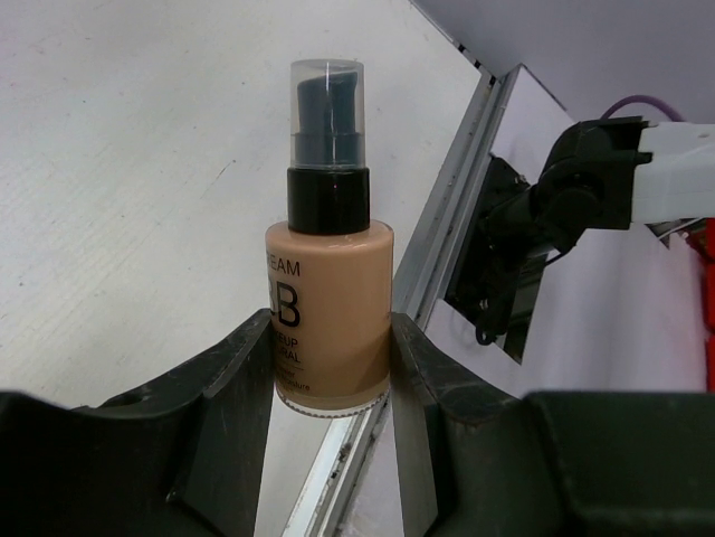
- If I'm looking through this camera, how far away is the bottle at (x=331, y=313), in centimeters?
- 11.8 centimeters
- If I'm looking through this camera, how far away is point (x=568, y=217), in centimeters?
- 34.2 centimeters
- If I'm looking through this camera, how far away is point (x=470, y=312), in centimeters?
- 39.5 centimeters
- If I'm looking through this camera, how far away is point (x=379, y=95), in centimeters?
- 42.5 centimeters
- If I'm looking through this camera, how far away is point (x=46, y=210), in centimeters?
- 24.5 centimeters
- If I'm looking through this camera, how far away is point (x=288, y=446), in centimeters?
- 27.6 centimeters
